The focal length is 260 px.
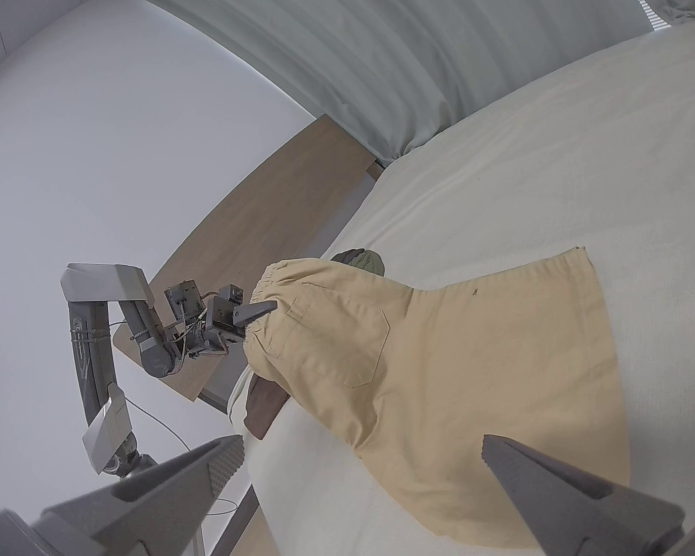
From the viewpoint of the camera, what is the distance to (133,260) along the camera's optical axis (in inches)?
33.57

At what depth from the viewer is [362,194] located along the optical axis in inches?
53.97

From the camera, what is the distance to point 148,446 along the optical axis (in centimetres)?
72.9

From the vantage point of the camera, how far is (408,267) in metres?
0.489

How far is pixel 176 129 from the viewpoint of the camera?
1.017 meters

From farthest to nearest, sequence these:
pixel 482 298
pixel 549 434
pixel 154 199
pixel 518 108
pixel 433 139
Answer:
pixel 433 139 → pixel 154 199 → pixel 518 108 → pixel 482 298 → pixel 549 434

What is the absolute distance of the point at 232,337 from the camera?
14.31 inches

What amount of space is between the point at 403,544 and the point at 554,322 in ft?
0.800

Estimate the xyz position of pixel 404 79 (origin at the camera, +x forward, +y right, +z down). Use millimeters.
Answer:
(1018, 243, -910)

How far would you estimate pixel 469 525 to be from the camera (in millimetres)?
131

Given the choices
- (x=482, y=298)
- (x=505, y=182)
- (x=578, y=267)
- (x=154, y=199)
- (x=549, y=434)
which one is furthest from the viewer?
(x=154, y=199)

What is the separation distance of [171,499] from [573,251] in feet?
1.049

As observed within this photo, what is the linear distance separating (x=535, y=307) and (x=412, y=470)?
198mm

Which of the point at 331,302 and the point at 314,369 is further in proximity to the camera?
the point at 331,302

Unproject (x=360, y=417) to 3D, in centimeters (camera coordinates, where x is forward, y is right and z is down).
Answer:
(27.8, 1.4, 16.4)

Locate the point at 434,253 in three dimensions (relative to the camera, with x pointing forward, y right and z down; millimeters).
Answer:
(448, 154, -45)

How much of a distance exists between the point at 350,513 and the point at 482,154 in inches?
29.77

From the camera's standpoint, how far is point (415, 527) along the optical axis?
15.7 centimetres

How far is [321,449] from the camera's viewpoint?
323 mm

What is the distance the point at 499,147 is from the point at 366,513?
0.734 m

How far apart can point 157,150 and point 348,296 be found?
1212mm

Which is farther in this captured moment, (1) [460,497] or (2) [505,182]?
(2) [505,182]

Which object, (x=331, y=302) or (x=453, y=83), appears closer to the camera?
(x=331, y=302)
